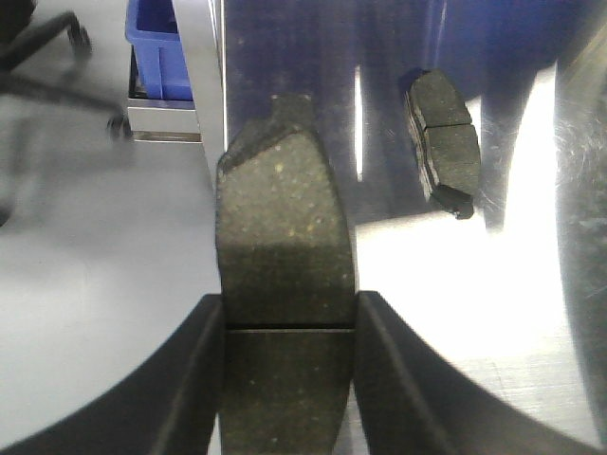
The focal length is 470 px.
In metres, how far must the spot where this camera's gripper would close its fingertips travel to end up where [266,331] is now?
0.007

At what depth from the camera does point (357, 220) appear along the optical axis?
0.995 ft

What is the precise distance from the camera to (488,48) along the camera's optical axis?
35.8cm

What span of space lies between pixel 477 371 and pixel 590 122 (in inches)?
7.60

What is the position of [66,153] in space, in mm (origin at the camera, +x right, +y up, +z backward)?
(-543, 136, -1173)

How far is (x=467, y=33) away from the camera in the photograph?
1.200 ft

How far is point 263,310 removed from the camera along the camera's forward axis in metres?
0.12

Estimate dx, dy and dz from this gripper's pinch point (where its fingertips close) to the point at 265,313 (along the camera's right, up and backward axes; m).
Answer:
(-0.007, 0.003, -0.003)

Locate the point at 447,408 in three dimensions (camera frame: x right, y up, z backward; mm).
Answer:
(24, -30, -73)

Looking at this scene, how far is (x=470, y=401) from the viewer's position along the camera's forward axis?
75mm

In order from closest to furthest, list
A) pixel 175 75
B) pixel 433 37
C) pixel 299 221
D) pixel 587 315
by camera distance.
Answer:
1. pixel 299 221
2. pixel 587 315
3. pixel 433 37
4. pixel 175 75

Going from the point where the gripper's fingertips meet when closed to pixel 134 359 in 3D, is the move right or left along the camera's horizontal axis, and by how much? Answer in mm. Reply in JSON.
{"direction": "left", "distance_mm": 316}

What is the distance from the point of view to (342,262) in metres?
0.12

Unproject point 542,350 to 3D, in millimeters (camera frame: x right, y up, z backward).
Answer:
(150, -84, -282)

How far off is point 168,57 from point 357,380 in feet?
2.64

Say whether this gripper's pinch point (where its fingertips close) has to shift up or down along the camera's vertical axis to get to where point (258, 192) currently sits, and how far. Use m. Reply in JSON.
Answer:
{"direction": "up", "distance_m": 0.034}

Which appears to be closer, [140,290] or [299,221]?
[299,221]

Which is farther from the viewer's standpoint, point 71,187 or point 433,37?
point 71,187

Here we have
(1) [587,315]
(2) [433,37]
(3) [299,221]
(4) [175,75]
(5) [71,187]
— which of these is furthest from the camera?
(5) [71,187]

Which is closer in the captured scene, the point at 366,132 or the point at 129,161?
the point at 366,132

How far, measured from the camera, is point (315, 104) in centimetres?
33.5

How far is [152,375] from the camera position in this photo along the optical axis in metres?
0.08

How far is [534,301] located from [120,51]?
1286 mm

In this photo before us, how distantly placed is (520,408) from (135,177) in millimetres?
1052

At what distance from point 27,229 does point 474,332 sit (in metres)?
1.06

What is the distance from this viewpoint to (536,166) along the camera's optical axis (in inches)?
13.00

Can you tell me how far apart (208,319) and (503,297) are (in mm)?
248
